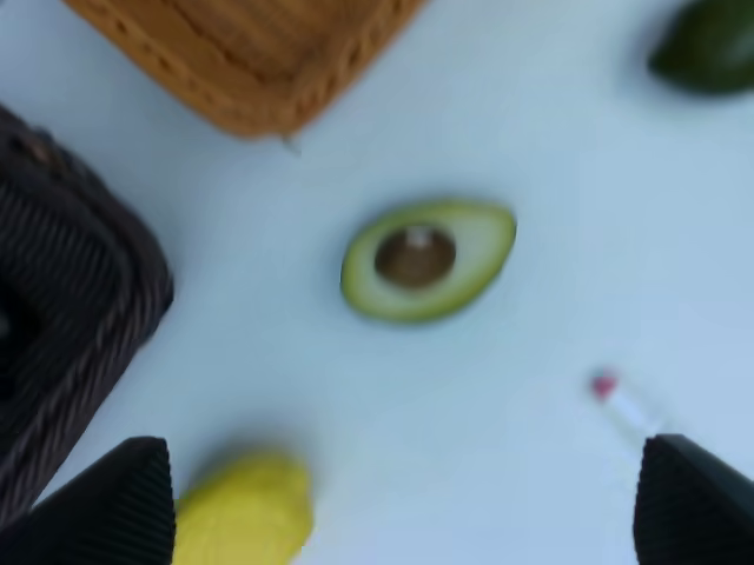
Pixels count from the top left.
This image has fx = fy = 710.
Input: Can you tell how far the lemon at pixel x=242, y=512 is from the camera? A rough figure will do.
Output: 33cm
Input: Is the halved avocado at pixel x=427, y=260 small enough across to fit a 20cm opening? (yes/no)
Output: yes
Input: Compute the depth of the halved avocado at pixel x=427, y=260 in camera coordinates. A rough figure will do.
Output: 34cm
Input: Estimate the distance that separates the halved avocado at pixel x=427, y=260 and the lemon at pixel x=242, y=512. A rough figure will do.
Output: 15cm
